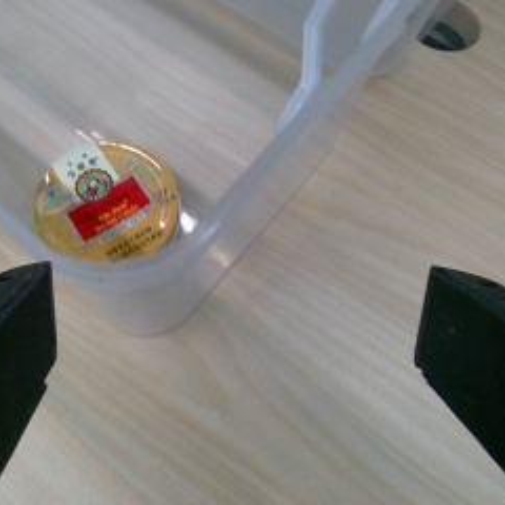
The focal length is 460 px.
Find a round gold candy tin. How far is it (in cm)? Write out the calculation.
Location: (106, 203)
Opposite edges: (34, 200), (179, 200)
Size in the image = 179 − 34 = 145 px
Real size ≈ 6.9 cm
Depth = focal length × real size / size in the image = 460 × 6.9 / 145 = 21.9 cm
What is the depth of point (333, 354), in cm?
21.7
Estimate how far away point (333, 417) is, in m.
0.207
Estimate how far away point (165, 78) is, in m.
0.278
